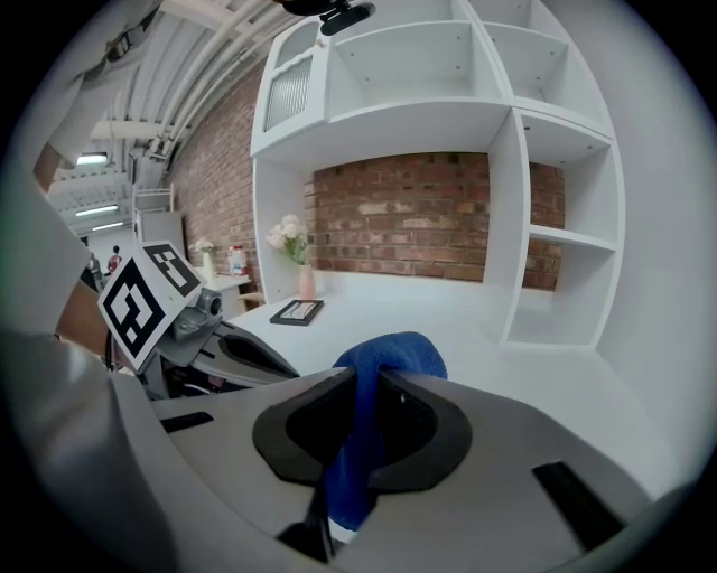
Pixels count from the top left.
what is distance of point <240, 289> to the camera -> 95.4 centimeters
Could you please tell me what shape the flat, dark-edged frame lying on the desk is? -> The frame is rectangular.
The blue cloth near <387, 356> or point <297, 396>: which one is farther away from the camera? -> the blue cloth near <387, 356>
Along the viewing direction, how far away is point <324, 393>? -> 7.0 centimeters
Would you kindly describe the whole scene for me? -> A gripper is holding a blue cloth over a white desk with a white shelving unit built above it. Flowers in a vase and a dark frame sit on the desk, and a red brick wall shows behind. To the left, a second gripper with black-and-white square markers is visible in a room with pipes along the ceiling.
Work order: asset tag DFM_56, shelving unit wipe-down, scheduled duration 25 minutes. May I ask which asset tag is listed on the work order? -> The asset tag listed is DFM_56.
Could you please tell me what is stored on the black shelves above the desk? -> The shelves are white, and they look empty.
